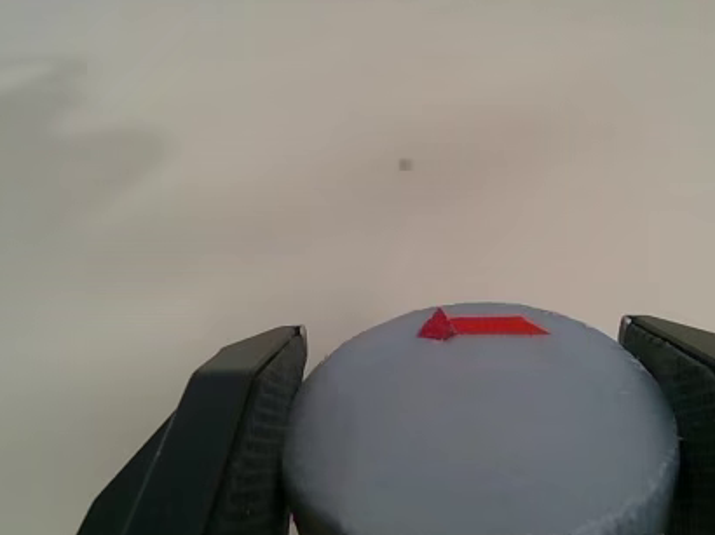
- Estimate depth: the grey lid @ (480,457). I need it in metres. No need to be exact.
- 0.07 m
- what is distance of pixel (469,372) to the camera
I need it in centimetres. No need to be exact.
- 8 cm
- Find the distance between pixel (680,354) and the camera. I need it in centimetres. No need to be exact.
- 8 cm
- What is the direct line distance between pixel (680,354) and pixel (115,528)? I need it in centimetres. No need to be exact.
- 6 cm
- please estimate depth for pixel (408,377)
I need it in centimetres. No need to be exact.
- 8 cm
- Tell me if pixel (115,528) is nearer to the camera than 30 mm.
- No
